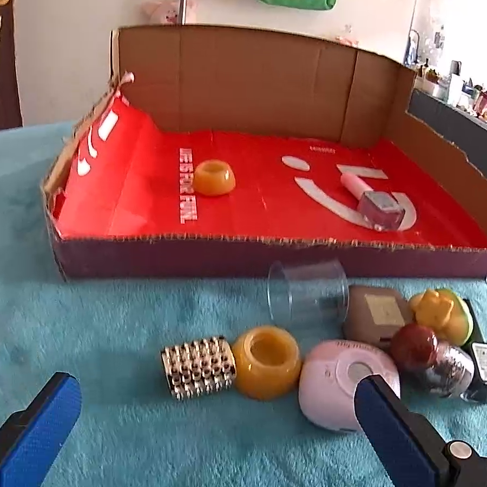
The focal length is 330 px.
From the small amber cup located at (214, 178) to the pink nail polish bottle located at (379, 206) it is 141 mm.
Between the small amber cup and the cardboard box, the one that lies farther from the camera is the small amber cup.
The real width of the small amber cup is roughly 35 mm.
